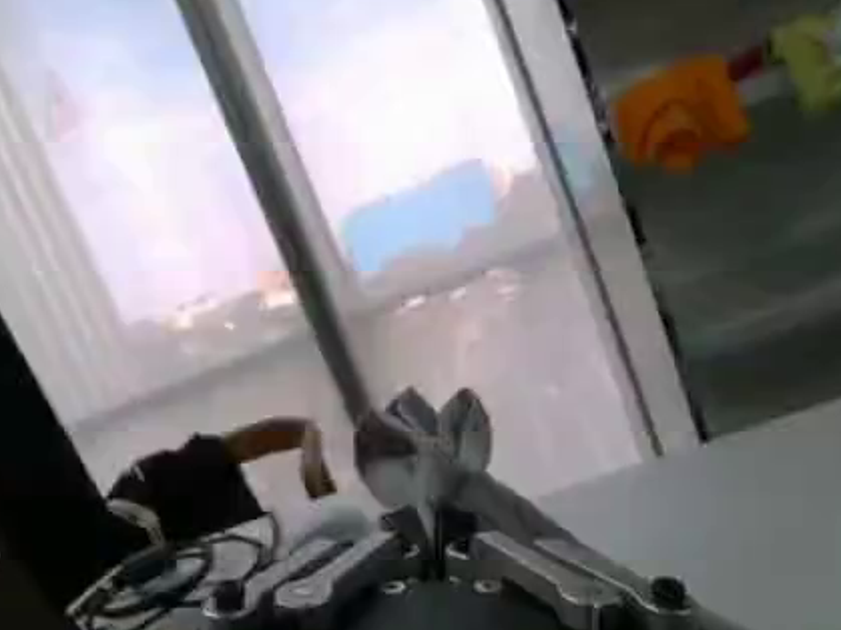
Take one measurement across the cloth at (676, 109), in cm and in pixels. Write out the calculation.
Actual size ≈ 14.9 cm
Edges: (658, 72), (700, 157)
Apparent size = √((700 − 658)² + (157 − 72)²) = 95 px
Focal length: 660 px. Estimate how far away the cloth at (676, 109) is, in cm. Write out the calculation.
Distance from the camera = focal length × actual size / apparent size = 660 × 14.9 / 95 = 103.5 cm
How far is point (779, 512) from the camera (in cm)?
47.0
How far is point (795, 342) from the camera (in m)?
1.42
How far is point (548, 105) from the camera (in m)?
1.44
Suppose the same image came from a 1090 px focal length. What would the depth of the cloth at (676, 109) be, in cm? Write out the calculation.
Distance from the camera = focal length × actual size / apparent size = 1090 × 14.9 / 95 = 171.0 cm
